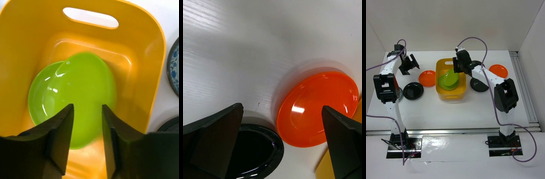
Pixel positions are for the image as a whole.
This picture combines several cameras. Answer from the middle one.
Q: What depth would a depth sensor at the camera report for the orange plate @ (x=317, y=108)?
A: 25.4cm
Q: You're trying to reach the orange plate @ (x=317, y=108). Move left or right?
A: Right
